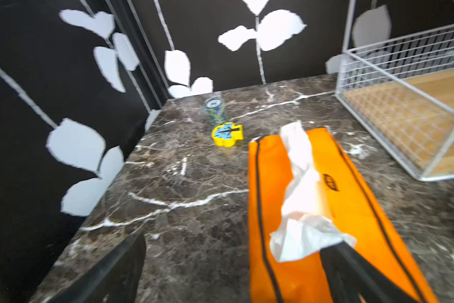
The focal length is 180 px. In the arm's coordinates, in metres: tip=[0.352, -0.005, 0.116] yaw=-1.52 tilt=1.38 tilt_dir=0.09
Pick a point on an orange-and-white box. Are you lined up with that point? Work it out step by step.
Orange-and-white box: at (354, 206)
Spot straight below the gripper: (255, 297)
Offset right in the picture ≈ 0.078 m
Offset up in the picture ≈ 0.024 m
Picture right, in the arm's axes = (cos(yaw), sin(yaw)) = (cos(-1.52), sin(-1.52)) = (0.051, -0.999)
Picture up, in the arm's axes = (-sin(yaw), cos(yaw)) = (0.999, 0.051)
Move = offset right × picture right + offset up × picture up = 0.078 × (0.051, -0.999) + 0.024 × (0.999, 0.051) = (0.028, -0.077) m
New position = tip + move = (0.352, -0.005) + (0.028, -0.077) = (0.380, -0.082) m
Distance to move = √(0.028² + (-0.077)²) = 0.082 m
Lined up (within 0.02 m)? 0.082 ≥ 0.02, so no
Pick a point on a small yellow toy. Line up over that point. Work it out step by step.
Small yellow toy: at (228, 135)
Spot straight below the gripper: (255, 297)
Offset right in the picture ≈ -0.026 m
Offset up in the picture ≈ 0.206 m
Picture right, in the arm's axes = (cos(yaw), sin(yaw)) = (cos(-1.52), sin(-1.52)) = (0.051, -0.999)
Picture up, in the arm's axes = (-sin(yaw), cos(yaw)) = (0.999, 0.051)
Move = offset right × picture right + offset up × picture up = -0.026 × (0.051, -0.999) + 0.206 × (0.999, 0.051) = (0.204, 0.036) m
New position = tip + move = (0.352, -0.005) + (0.204, 0.036) = (0.556, 0.031) m
Distance to move = √(0.204² + 0.036²) = 0.207 m
Already lined up (within 0.02 m)? 0.207 ≥ 0.02, so no
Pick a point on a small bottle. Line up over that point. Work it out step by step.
Small bottle: at (215, 110)
Spot straight below the gripper: (255, 297)
Offset right in the picture ≈ -0.043 m
Offset up in the picture ≈ 0.237 m
Picture right, in the arm's axes = (cos(yaw), sin(yaw)) = (cos(-1.52), sin(-1.52)) = (0.051, -0.999)
Picture up, in the arm's axes = (-sin(yaw), cos(yaw)) = (0.999, 0.051)
Move = offset right × picture right + offset up × picture up = -0.043 × (0.051, -0.999) + 0.237 × (0.999, 0.051) = (0.235, 0.055) m
New position = tip + move = (0.352, -0.005) + (0.235, 0.055) = (0.587, 0.050) m
Distance to move = √(0.235² + 0.055²) = 0.241 m
Already lined up (within 0.02 m)? 0.241 ≥ 0.02, so no
